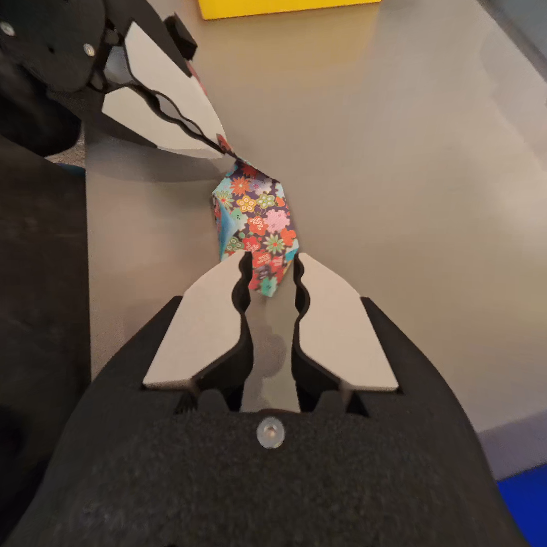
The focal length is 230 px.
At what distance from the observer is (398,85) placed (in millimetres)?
294

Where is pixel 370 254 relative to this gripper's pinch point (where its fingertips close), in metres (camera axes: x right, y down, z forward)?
(0.096, -0.008, 0.083)

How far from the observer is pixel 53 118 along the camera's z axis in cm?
23.8

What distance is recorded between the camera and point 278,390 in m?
0.189

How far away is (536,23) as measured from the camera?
33.4 cm

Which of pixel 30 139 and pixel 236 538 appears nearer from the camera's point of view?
pixel 236 538

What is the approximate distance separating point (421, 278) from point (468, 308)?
0.156 feet

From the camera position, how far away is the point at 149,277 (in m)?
0.216

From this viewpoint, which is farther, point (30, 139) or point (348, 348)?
point (30, 139)

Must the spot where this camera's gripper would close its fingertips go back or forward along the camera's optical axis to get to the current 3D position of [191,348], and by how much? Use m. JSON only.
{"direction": "back", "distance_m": 0.072}

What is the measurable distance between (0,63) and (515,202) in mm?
494

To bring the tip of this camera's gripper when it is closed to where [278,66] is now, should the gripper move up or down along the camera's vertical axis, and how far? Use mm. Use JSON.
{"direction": "up", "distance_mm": 261}

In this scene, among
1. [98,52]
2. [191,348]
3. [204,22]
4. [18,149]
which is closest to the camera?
[191,348]

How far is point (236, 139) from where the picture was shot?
10.43 inches

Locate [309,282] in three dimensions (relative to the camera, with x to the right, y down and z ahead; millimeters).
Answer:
(16, 4, 101)

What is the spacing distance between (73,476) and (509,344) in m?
0.293

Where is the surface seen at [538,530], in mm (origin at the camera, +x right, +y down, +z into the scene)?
(147, 142, 127)

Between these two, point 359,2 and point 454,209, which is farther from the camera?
point 359,2

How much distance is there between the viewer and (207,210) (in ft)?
0.780

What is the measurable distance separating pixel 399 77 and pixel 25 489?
1.853 feet

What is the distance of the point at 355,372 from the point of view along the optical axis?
65mm

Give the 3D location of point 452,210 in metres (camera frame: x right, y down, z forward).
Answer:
(0.188, -0.067, 0.241)

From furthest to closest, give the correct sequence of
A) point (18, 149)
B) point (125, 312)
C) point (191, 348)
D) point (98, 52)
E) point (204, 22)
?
point (204, 22) > point (18, 149) > point (125, 312) > point (98, 52) > point (191, 348)

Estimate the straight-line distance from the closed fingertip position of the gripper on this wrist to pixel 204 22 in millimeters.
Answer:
403

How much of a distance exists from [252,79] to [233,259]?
0.985 feet

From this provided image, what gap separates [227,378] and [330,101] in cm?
33.8

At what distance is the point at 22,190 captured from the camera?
21.5cm
